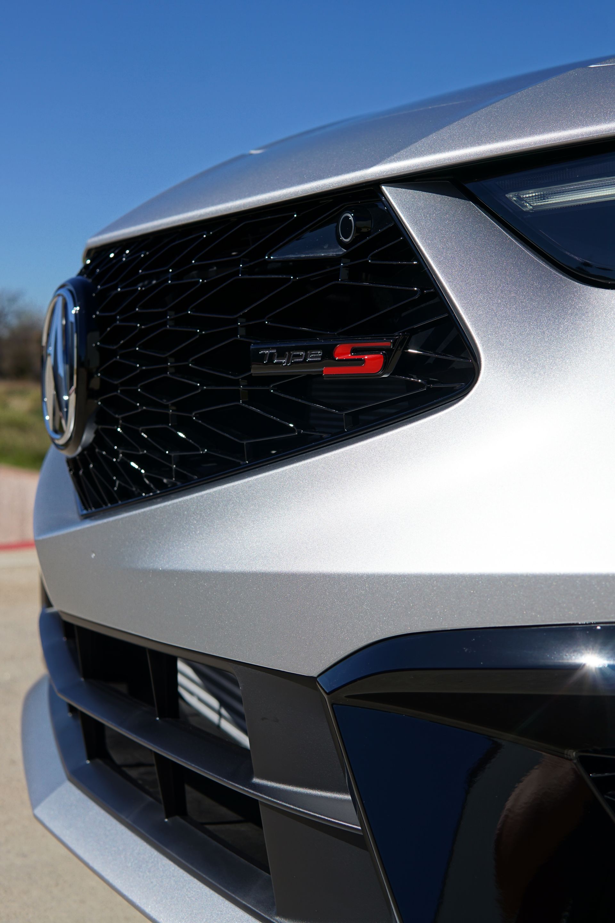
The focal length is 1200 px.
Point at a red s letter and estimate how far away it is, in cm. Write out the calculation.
Position in the image: (364, 357)
Endpoints: (323, 369), (392, 344)
Apparent size = √((392 - 323)² + (369 - 344)²) = 73 px
Physical size ≈ 5.1 cm
Depth = focal length × physical size / apparent size = 1200 × 5.1 / 73 = 83.8 cm
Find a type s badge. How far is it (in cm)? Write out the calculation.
Position in the image: (327, 357)
Endpoints: (250, 359), (397, 355)
Apparent size = √((397 - 250)² + (359 - 355)²) = 147 px
Physical size ≈ 10.4 cm
Depth = focal length × physical size / apparent size = 1200 × 10.4 / 147 = 84.9 cm
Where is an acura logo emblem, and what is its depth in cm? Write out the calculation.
Position in the image: (66, 368)
Endpoints: (66, 453), (70, 280)
Apparent size = √((70 - 66)² + (453 - 280)²) = 173 px
Physical size ≈ 15.8 cm
Depth = focal length × physical size / apparent size = 1200 × 15.8 / 173 = 109.6 cm
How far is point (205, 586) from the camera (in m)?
0.859
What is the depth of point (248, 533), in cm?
84.0
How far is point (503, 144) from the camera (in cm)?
79.4
